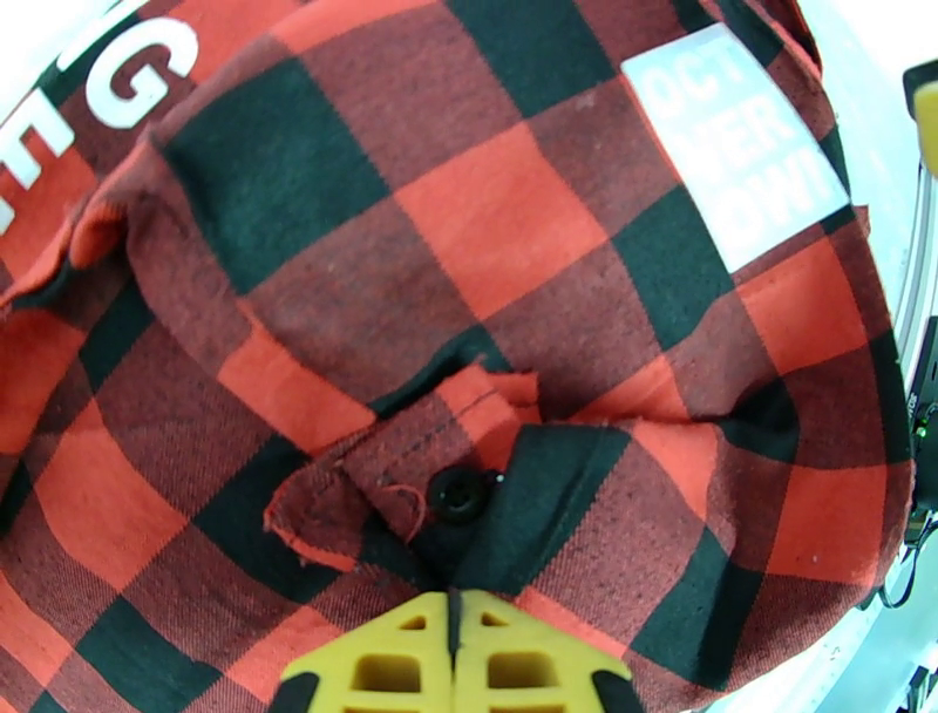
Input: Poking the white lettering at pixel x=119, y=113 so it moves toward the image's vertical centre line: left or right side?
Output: Left.
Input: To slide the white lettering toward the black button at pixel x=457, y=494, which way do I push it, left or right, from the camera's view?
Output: Right.
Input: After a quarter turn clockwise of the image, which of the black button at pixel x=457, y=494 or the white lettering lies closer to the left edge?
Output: The black button.
